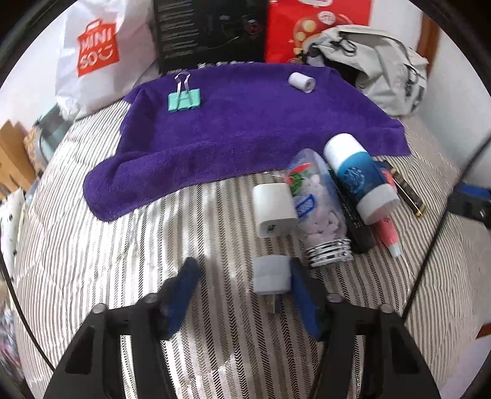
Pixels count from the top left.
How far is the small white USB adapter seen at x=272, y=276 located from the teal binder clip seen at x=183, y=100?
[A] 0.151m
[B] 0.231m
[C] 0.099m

B

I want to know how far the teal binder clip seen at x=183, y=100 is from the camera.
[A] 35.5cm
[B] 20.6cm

B

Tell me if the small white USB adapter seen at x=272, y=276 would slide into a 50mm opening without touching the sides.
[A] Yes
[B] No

A

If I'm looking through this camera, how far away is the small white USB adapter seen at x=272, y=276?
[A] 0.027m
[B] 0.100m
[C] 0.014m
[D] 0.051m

B

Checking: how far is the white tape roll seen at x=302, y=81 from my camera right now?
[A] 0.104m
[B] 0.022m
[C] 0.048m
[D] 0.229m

D

